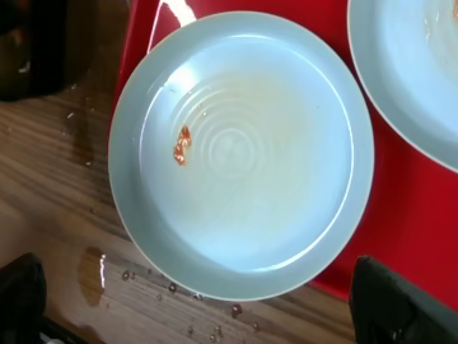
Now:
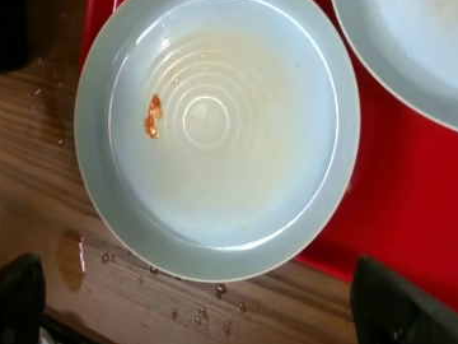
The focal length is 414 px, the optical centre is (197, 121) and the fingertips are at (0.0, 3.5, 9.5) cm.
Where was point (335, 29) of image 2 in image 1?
[352, 77]
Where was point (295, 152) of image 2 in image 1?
[313, 185]
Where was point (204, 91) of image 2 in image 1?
[230, 125]
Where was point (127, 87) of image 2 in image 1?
[159, 117]
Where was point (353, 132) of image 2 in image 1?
[367, 169]
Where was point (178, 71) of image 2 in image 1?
[207, 106]
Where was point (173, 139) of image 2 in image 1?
[200, 167]
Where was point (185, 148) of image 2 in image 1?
[210, 176]
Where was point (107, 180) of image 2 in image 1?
[135, 200]
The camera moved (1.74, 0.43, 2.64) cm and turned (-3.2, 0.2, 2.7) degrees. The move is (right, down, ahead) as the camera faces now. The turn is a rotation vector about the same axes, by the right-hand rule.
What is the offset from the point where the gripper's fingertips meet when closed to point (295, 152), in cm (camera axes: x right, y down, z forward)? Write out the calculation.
Match in image 1: (313, 185)
Lens distortion: small
Corrected for the turn = (313, 185) rotated by (3.2, -0.2, -2.7) degrees = (313, 156)
Disparity in x = 313 - 295 = 18 px
Pixels from centre = 313 - 197 = 116 px
Depth = (focal length * move right - pixels from centre * move ahead) / disparity = (414 * 1.74 - 116 * 2.64) / 18 = (720.36 - 306.24) / 18 = 414.12 / 18 = 23.0 cm
Right of the camera = (x - centre x) * depth / focal length = (295 - 197) * 23.0 / 414 = 5.4 cm
Down from the camera = (y - centre y) * depth / focal length = (152 - 121) * 23.0 / 414 = 1.7 cm
From the fingertips = (right, down, depth) - fingertips = (5.4, 1.7, 23.0) - (0.0, 3.5, 9.5) = (5.4, -1.8, 13.5) cm
Between the fingers? no
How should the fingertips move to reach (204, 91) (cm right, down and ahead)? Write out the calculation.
Match in image 1: (230, 125)
Lens distortion: small
Corrected for the turn = (230, 125) rotated by (3.2, -0.2, -2.7) degrees = (228, 100)
Disparity in x = 228 - 204 = 24 px
Pixels from centre = 228 - 197 = 31 px
Depth = (focal length * move right - pixels from centre * move ahead) / disparity = (414 * 1.74 - 31 * 2.64) / 24 = (720.36 - 81.84) / 24 = 638.52 / 24 = 26.6 cm
Right of the camera = (x - centre x) * depth / focal length = (204 - 197) * 26.6 / 414 = 0.4 cm
Down from the camera = (y - centre y) * depth / focal length = (91 - 121) * 26.6 / 414 = -1.9 cm
From the fingertips = (right, down, depth) - fingertips = (0.4, -1.9, 26.6) - (0.0, 3.5, 9.5) = (0.4, -5.4, 17.1) cm
Between the fingers? no
